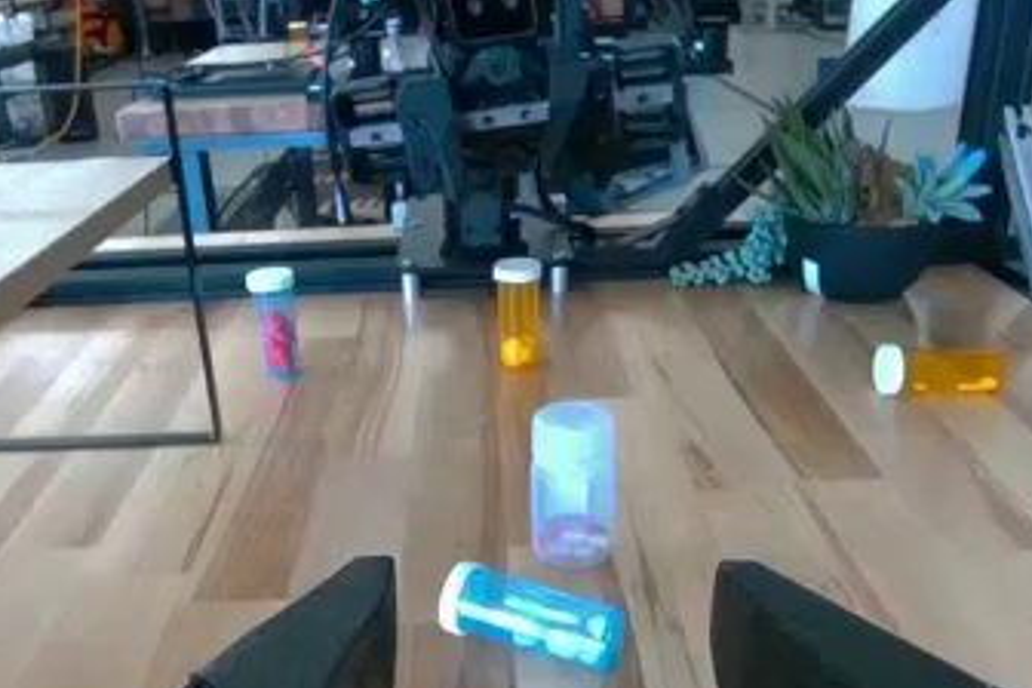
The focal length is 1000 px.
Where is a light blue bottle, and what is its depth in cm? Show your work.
Position in the image: (499, 609)
Endpoints: (444, 594), (623, 639)
Apparent span = sqrt((623 - 444)^2 + (639 - 594)^2) = 185 px
Physical span ≈ 6.5 cm
Depth = focal length * physical span / apparent span = 1000 * 6.5 / 185 = 35.1 cm
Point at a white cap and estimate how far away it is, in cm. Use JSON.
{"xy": [520, 271], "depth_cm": 57.2}
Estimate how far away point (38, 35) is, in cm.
432.1
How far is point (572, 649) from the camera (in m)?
0.346
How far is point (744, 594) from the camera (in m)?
0.097
